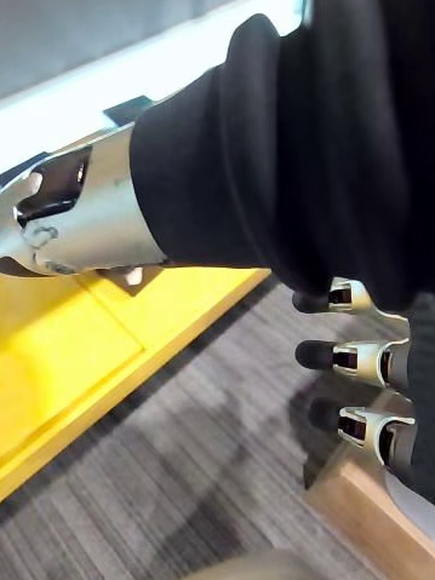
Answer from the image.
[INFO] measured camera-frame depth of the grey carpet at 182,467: 0.584 m
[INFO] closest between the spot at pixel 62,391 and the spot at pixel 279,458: The spot at pixel 62,391
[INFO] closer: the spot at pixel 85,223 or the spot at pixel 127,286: The spot at pixel 85,223
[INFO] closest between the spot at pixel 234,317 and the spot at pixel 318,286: The spot at pixel 318,286
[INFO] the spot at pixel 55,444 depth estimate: 0.445 m
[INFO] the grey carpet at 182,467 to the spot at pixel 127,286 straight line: 0.307 m
